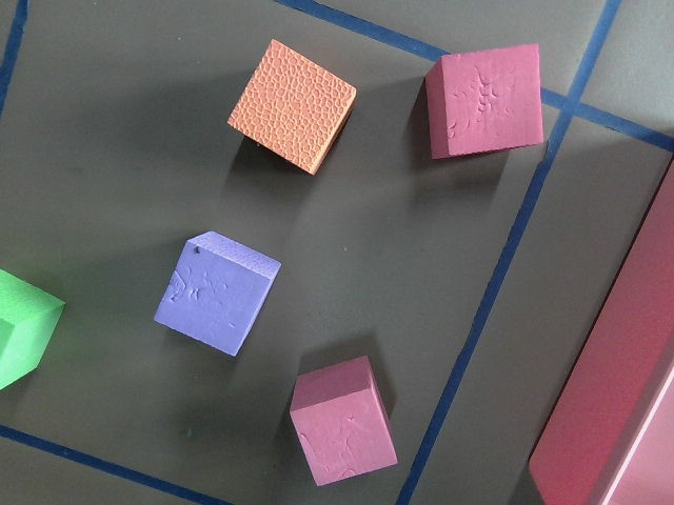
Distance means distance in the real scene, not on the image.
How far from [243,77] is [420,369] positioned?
0.862ft

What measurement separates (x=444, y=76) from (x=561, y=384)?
0.259 m

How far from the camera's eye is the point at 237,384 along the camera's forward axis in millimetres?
392

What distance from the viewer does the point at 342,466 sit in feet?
1.115

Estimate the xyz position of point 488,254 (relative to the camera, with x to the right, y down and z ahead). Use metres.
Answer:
(0.115, 0.002, 0.376)

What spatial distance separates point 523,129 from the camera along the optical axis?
307 mm

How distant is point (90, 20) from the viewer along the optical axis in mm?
354

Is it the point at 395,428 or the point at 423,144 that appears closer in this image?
the point at 423,144

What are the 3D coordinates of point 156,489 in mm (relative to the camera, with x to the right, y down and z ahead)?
(-152, 200, 405)

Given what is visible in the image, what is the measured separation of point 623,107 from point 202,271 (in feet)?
1.070

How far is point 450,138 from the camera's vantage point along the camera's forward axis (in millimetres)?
308

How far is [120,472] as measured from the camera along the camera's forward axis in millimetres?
404

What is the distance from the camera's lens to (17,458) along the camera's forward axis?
15.84 inches

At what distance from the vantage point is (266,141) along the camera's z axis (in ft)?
1.005

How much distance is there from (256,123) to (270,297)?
14.0cm

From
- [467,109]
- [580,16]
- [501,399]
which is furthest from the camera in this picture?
[501,399]

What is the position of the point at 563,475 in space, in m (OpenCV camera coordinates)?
(0.161, 0.160, 0.347)

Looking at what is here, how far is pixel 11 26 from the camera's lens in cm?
35.5

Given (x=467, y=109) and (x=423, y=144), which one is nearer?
(x=467, y=109)

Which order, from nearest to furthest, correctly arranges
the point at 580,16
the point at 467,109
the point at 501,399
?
the point at 467,109
the point at 580,16
the point at 501,399

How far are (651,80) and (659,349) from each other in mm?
198

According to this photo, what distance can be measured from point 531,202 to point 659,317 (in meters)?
0.115

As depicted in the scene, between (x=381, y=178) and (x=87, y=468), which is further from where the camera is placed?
(x=87, y=468)
